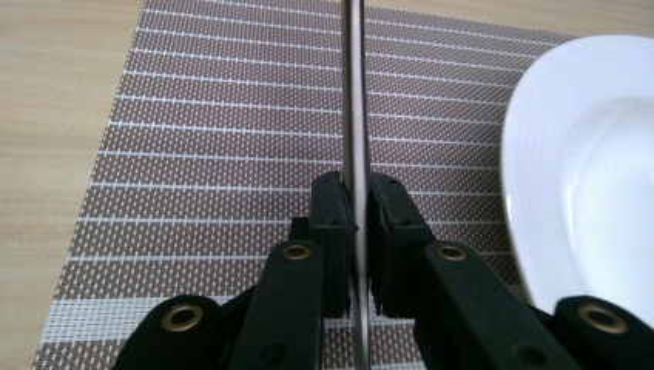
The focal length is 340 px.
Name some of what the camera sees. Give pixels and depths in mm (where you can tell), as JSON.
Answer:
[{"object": "plate", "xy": [585, 154], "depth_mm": 142}, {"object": "placemat", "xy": [216, 154], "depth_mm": 126}, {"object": "knife", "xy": [355, 116]}]

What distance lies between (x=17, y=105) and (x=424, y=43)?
0.597ft

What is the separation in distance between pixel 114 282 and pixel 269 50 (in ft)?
0.375

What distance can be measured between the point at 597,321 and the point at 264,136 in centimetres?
11.4

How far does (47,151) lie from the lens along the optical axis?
115mm

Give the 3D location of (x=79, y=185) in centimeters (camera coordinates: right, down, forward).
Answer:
(-8.3, 0.0, 11.2)

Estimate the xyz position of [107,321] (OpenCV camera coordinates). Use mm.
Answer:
(-64, 39, 96)

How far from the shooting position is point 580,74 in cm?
13.9

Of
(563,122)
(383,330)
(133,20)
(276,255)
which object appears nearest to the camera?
(276,255)

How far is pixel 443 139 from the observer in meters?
0.152

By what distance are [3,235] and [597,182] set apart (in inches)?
8.71

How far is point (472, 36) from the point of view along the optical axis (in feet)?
0.629

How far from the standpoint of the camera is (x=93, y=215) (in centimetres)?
10.8

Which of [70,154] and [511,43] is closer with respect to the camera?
[70,154]

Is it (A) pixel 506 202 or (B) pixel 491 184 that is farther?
(B) pixel 491 184

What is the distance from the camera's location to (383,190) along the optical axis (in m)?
0.093

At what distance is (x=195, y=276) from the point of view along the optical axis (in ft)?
0.348

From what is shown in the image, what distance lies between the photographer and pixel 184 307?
61mm
